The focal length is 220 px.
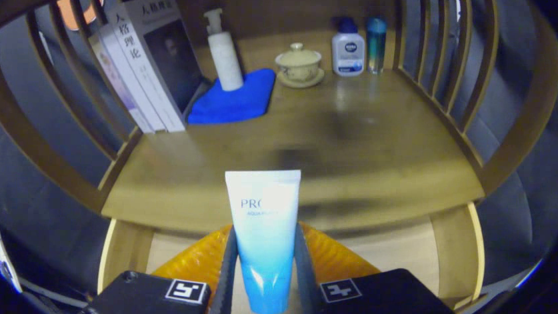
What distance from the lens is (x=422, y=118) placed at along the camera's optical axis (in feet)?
0.860

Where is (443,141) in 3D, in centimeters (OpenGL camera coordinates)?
(22.4, 1.9, -22.7)

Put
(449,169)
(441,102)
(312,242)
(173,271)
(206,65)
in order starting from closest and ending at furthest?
(173,271), (312,242), (449,169), (441,102), (206,65)

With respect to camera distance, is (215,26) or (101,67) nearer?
(101,67)

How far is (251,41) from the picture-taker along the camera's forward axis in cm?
33.2

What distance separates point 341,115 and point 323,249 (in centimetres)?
23.0

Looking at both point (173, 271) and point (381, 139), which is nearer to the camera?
point (173, 271)

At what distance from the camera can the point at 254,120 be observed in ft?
1.018

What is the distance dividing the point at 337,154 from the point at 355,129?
56 millimetres

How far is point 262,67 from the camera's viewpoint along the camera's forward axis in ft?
1.245

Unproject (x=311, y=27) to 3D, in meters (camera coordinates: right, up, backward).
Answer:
(0.062, 0.260, -0.311)

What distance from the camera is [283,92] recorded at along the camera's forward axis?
35.3 cm

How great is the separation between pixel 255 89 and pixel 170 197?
0.234m

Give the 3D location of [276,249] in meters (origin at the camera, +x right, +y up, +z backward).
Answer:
(-0.001, -0.071, -0.133)

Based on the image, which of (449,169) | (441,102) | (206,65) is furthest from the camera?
(206,65)

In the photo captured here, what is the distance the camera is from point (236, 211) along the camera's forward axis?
0.134 m

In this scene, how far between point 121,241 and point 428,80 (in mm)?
573

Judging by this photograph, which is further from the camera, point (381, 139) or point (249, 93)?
point (249, 93)

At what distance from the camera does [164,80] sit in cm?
26.4

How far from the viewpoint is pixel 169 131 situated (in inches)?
12.78

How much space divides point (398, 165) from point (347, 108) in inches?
5.09

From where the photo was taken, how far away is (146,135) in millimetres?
328

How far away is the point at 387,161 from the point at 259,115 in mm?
194
